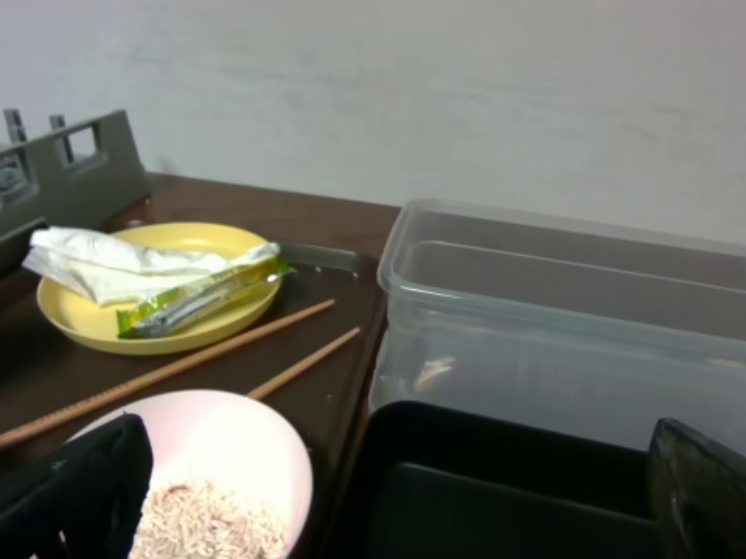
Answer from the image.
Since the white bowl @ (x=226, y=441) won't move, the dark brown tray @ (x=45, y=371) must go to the right in the image to meet it.
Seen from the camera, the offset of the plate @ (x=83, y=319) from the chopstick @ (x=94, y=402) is 5.1 cm left, 4.5 cm up and 7.2 cm forward.
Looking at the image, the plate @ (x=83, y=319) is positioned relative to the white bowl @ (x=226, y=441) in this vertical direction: up.
